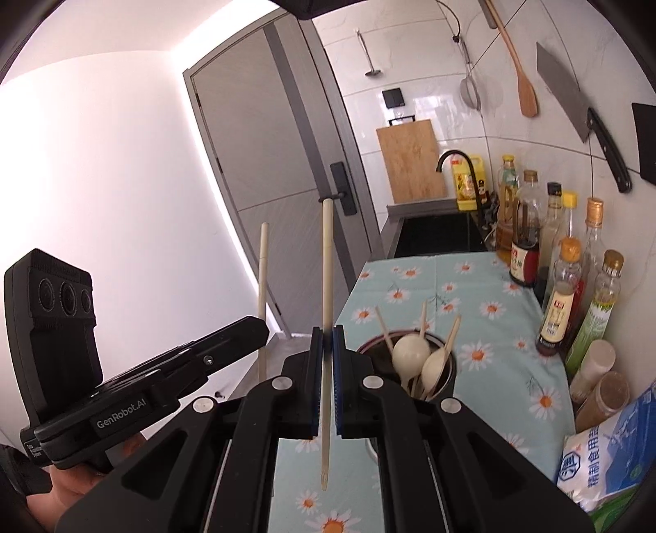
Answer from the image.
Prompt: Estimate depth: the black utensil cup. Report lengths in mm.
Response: approximately 198 mm

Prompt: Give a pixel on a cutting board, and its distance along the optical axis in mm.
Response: [410, 164], 999 mm

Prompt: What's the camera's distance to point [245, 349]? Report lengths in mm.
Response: approximately 129 mm

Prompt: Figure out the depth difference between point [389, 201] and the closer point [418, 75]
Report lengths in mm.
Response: approximately 378 mm

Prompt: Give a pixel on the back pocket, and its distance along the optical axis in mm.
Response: I can't tell, because I don't see any back pocket.

